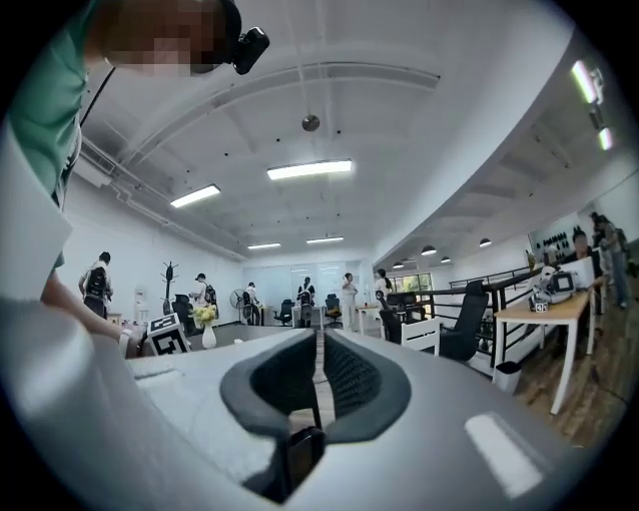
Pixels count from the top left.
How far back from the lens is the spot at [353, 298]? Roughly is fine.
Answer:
375 centimeters.
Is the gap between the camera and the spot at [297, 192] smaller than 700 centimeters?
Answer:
Yes.
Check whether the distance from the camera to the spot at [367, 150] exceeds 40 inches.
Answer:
Yes.
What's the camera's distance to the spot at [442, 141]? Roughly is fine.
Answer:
138 centimeters.
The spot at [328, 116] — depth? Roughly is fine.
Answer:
186 centimeters.
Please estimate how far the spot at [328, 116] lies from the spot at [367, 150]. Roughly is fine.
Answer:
106 centimeters.
